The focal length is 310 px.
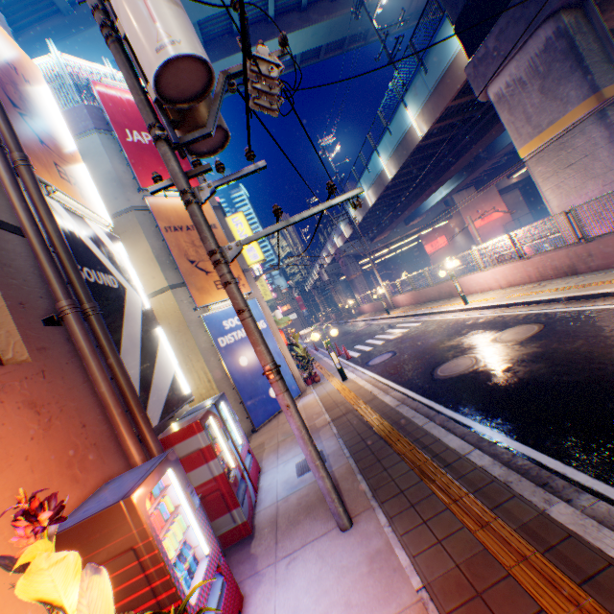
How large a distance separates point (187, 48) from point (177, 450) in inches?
220

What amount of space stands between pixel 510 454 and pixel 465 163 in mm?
23875

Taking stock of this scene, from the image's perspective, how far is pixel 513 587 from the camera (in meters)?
2.61

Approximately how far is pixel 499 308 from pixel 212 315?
35.9 feet

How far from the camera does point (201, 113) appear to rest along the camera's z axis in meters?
4.72

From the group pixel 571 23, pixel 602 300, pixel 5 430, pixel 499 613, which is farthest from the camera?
pixel 571 23

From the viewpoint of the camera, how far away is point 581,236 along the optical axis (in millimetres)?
9875

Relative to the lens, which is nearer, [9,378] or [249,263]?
[9,378]

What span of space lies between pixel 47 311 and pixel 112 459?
7.18 ft

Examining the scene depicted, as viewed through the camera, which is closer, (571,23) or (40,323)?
(40,323)

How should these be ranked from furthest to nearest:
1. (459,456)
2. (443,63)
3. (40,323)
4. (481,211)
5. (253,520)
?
(481,211) > (443,63) > (253,520) > (459,456) > (40,323)

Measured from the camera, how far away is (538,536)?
291 centimetres

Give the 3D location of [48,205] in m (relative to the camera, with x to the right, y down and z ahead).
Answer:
(-3.99, -1.56, 4.73)

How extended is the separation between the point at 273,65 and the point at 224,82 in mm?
804

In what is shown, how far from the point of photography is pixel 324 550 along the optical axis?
4.00 m

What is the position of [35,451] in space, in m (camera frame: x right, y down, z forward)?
(-2.74, 1.45, 3.09)

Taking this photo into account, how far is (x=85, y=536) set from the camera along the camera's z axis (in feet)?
8.95

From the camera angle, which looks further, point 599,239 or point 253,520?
point 599,239

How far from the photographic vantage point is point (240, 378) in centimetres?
1079

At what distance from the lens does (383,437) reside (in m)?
6.09

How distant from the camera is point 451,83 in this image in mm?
14633

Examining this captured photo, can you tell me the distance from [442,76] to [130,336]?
1786 cm

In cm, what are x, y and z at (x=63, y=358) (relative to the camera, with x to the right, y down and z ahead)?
(-323, 68, 408)
